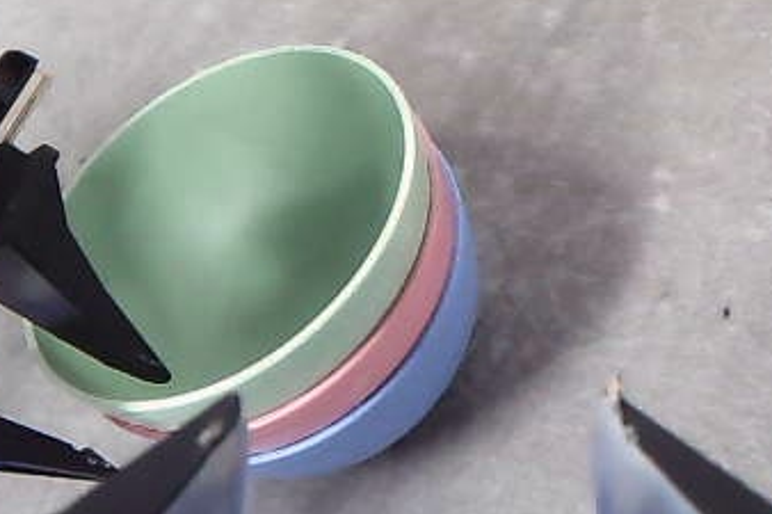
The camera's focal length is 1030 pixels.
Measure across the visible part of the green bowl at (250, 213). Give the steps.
True size: about 14.1 cm
Edges: (82, 393), (392, 83)
Size in pixels = sqrt((392 - 82)^2 + (393 - 83)^2) = 438 px
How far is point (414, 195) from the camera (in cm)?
31.5
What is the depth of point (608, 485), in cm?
12.1
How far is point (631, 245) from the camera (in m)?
0.403
